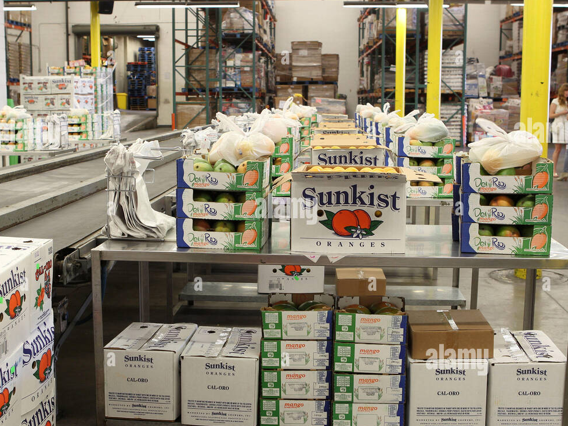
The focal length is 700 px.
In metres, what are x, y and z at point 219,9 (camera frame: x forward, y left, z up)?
(17.08, 1.55, 4.88)

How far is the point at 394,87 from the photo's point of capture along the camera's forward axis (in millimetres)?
17322

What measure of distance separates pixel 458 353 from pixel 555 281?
11.7ft

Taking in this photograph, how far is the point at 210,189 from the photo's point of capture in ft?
8.96

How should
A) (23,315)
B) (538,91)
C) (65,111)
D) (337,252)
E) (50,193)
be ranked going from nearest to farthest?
(23,315) < (337,252) < (50,193) < (538,91) < (65,111)

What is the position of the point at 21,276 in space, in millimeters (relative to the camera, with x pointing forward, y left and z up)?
(2105, 787, -190)

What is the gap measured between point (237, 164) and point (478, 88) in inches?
634

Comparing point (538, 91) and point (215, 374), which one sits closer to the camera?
point (215, 374)

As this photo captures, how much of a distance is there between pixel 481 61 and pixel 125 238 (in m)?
20.9

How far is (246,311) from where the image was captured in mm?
5085

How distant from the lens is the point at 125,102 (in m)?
24.1

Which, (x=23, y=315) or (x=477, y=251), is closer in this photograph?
(x=23, y=315)

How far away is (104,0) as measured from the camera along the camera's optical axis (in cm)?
1432

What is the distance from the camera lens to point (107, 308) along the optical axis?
518 cm

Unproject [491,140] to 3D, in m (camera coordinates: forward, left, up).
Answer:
(2.79, -0.82, 0.29)

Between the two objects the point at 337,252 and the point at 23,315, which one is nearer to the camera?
the point at 23,315

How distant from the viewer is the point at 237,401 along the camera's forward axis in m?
2.78

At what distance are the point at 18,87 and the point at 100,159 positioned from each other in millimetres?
11719

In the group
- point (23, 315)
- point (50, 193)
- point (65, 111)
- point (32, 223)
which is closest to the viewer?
point (23, 315)

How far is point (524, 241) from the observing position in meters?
2.71

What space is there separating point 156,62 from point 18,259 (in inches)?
784

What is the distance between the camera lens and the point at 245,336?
304cm

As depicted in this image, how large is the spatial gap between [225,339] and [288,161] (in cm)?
168
